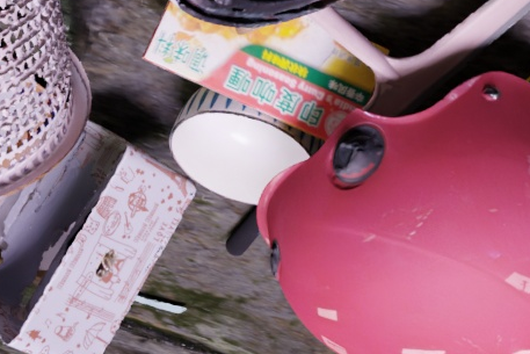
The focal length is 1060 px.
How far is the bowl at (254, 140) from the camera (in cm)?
81.5
